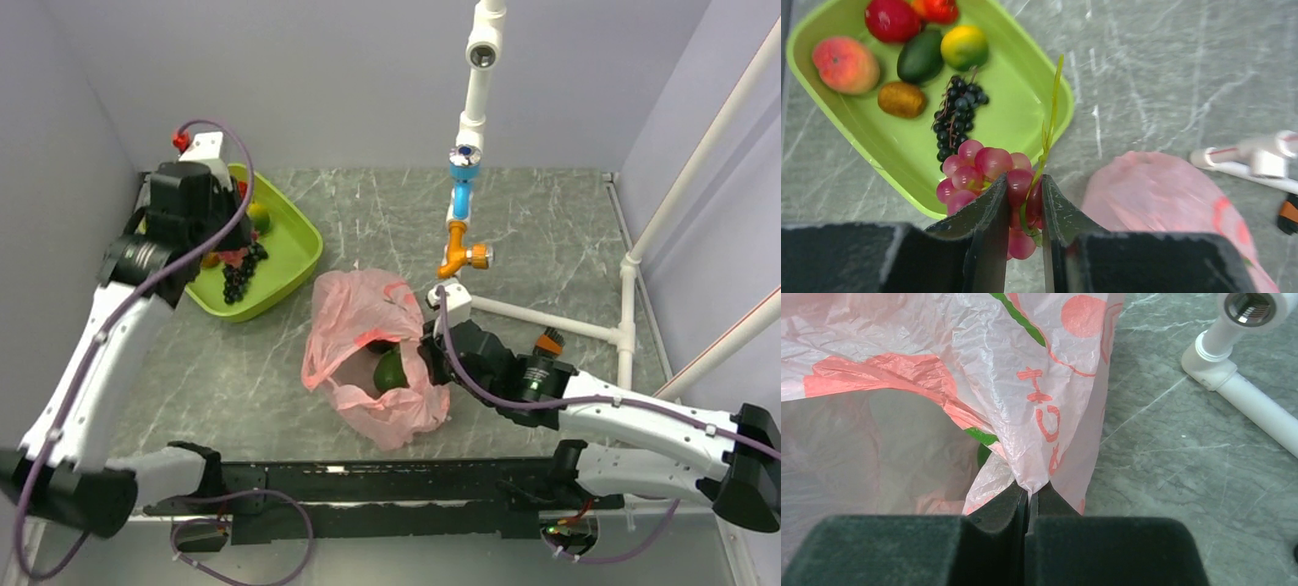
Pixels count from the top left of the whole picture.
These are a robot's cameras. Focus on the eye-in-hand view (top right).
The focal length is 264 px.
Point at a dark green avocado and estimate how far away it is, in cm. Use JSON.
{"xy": [921, 56], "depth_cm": 39.1}
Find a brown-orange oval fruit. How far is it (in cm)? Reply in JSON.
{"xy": [902, 99], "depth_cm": 38.7}
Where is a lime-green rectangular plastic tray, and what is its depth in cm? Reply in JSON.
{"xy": [1036, 67], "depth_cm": 42.2}
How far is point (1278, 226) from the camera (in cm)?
49.9
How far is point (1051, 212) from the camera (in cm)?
9.0
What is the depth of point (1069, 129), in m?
0.467
